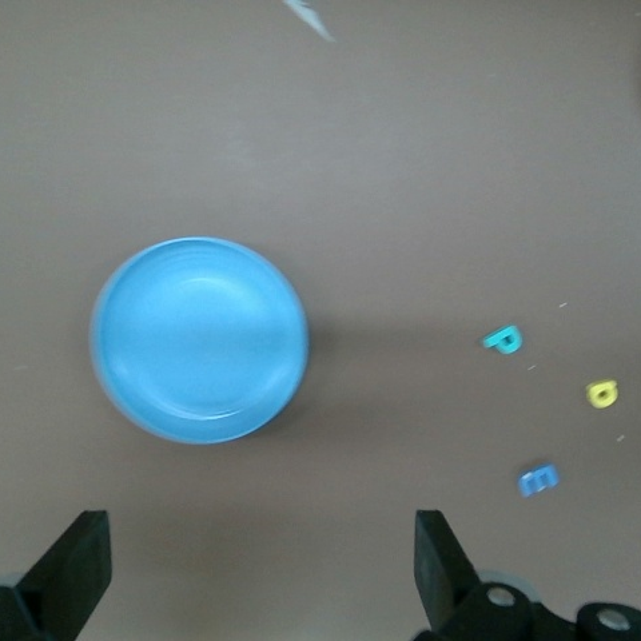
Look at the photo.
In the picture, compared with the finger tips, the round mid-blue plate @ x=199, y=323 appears higher.
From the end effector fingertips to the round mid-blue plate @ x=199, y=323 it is 0.352m.
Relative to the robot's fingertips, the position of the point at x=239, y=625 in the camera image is lower.
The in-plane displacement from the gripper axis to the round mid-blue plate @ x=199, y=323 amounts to 0.084m left and 0.035m up.
